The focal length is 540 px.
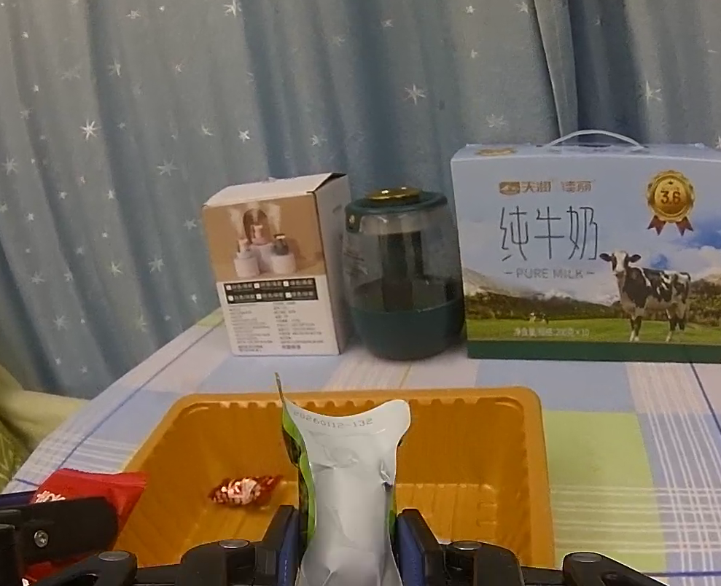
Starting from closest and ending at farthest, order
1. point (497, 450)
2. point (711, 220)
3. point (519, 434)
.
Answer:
point (519, 434) → point (497, 450) → point (711, 220)

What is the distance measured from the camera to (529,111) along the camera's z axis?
1.940ft

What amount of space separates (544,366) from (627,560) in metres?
0.25

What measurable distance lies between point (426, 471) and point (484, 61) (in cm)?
46.3

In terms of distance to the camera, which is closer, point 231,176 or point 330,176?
point 330,176

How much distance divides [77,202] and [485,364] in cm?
82.1

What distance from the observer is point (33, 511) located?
0.416 ft

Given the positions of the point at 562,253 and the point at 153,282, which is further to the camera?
the point at 153,282

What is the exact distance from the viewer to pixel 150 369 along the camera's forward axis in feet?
2.11

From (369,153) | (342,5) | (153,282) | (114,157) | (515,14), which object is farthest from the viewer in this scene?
(153,282)

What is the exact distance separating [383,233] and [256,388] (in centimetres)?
20.8

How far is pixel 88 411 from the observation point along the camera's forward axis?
0.56m

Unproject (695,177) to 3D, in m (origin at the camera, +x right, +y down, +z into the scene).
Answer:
(0.301, -0.118, 0.423)

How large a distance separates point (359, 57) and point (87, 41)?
18.97 inches

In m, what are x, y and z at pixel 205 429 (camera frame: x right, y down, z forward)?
(-0.122, 0.105, 0.407)

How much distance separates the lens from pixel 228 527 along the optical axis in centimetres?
36.1

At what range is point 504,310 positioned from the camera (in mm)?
526

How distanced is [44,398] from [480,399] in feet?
3.37

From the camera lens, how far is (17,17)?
85.8cm

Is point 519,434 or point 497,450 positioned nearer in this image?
point 519,434

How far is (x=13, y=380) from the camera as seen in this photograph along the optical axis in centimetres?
117.3

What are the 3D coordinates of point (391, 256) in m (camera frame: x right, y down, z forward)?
(0.030, -0.036, 0.533)

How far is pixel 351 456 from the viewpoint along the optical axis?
0.14 meters
